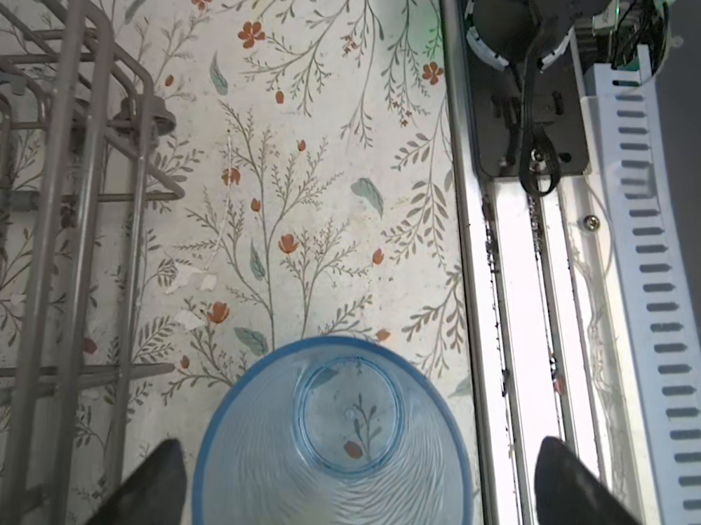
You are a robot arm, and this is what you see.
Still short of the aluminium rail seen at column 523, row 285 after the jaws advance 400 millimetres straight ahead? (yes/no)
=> No.
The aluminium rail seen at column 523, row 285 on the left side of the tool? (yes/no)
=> No.
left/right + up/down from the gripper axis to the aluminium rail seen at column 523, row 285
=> 104 millimetres to the right / 88 millimetres down.
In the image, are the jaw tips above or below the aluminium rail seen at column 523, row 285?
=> Below.
